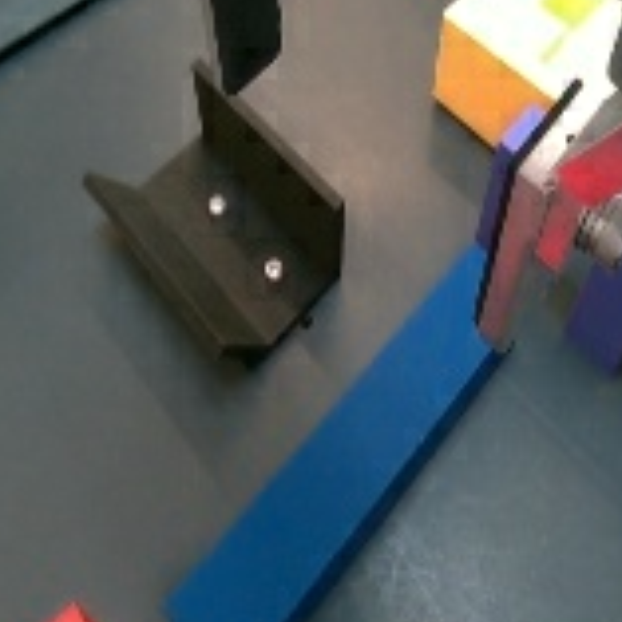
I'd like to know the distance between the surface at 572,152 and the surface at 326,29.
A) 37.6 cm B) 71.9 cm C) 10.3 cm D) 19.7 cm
A)
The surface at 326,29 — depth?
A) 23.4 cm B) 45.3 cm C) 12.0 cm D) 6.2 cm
B)
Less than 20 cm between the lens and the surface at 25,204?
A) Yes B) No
B)
